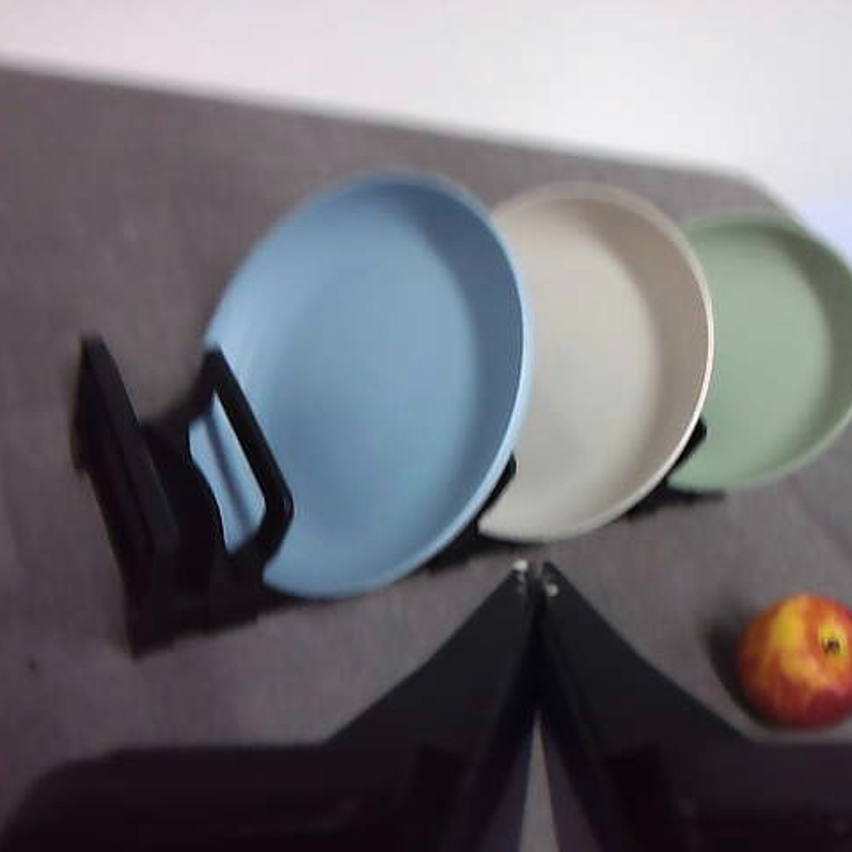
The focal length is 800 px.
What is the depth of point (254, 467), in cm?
35.1
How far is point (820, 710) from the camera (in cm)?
42.7
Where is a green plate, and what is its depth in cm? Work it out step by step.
Pixel: (796, 332)
Opposite edges: (768, 481), (783, 218)
Size in the image = √((783 - 768)² + (481 - 218)²) = 263 px
Actual size ≈ 18.3 cm
Distance = focal length × actual size / size in the image = 800 × 18.3 / 263 = 55.7 cm
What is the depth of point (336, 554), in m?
0.37
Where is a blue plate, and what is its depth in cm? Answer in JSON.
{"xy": [370, 327], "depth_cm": 40.2}
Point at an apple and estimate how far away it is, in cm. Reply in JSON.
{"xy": [812, 661], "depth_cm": 42.7}
